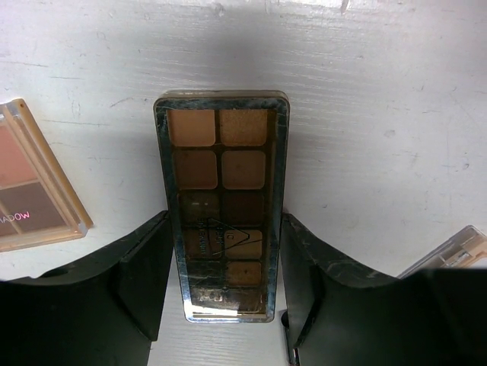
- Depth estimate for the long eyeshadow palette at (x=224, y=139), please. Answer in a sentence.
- In this image, the depth of the long eyeshadow palette at (x=224, y=139) is roughly 124mm.
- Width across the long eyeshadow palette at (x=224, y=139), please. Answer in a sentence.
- For the long eyeshadow palette at (x=224, y=139), the width is 52mm.
